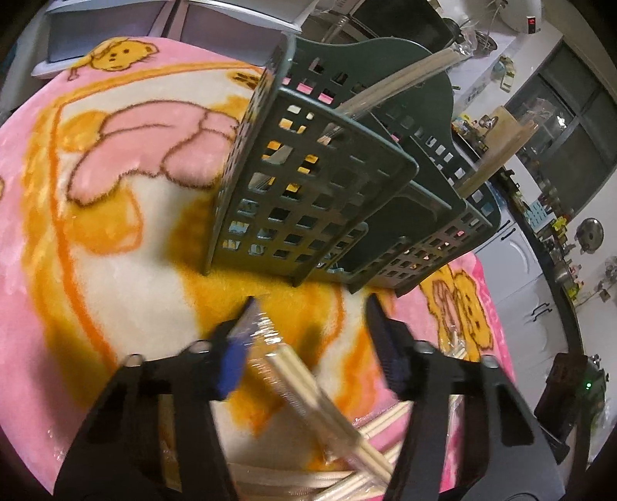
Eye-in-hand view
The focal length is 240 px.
So is point <186, 136> further from the camera than 40 centimeters, would you say? Reply YES or NO. NO.
Guess how far point <350, 291> is from the lens. Measure in centimeters. Answer in a sentence. Measured from the camera, point <350, 291> is 17.8 centimeters away.
From the camera, how far is point <353, 270>, in centimeters? Answer in a sentence. Measured from the camera, point <353, 270> is 16.4 centimeters away.
Between point <115, 182> and point <187, 73>, which is further from where the shot was taken? Answer in a sentence. Comparing point <115, 182> and point <187, 73>, the more distant object is point <187, 73>.
distance camera point <292, 338>
Measure in centimeters. Answer in a sentence. Measured from the camera, point <292, 338> is 13.3 centimeters away.
Checking: how far is point <361, 396> from my camera right now, in centimeters? Answer in a sentence. Point <361, 396> has a depth from the camera of 13.1 centimeters.
